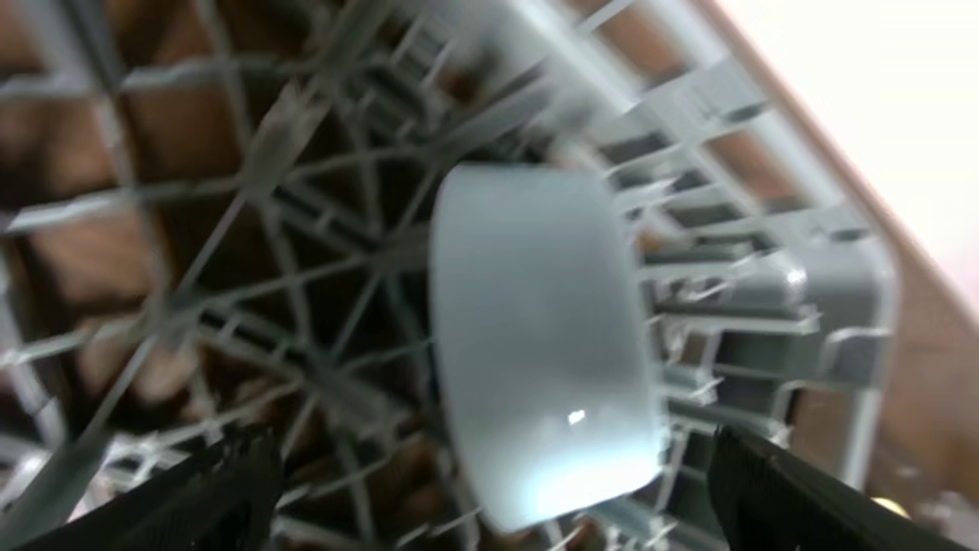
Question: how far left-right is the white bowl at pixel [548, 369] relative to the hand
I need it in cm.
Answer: right 1.5

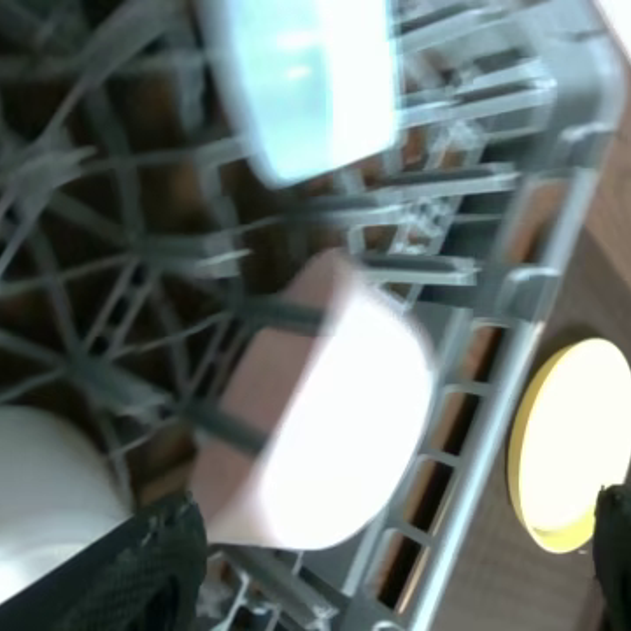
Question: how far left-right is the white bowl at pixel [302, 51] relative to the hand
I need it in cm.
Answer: left 2.9

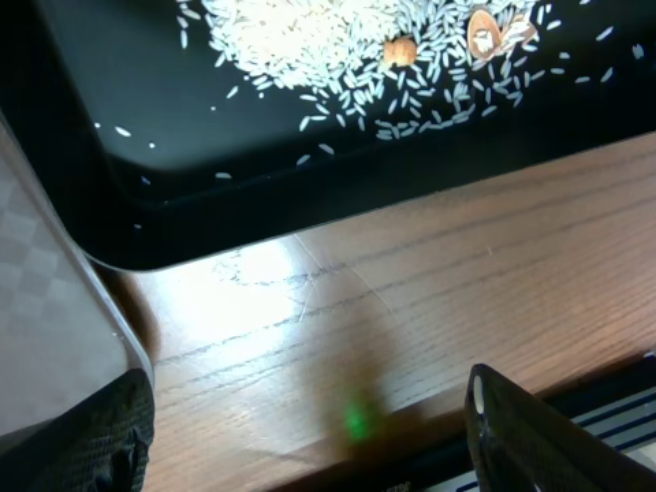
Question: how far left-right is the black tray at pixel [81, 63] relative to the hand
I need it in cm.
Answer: left 8.2

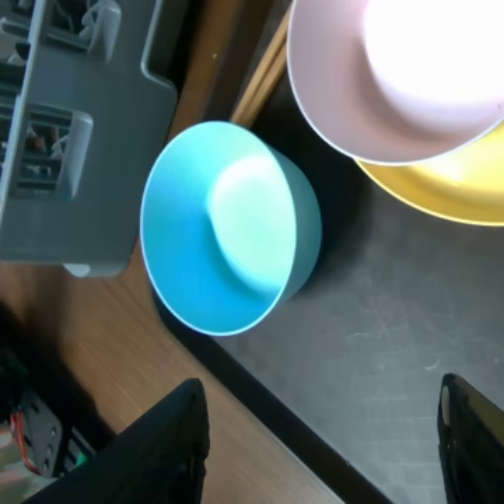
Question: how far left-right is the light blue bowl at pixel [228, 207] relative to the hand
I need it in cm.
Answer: left 5.9

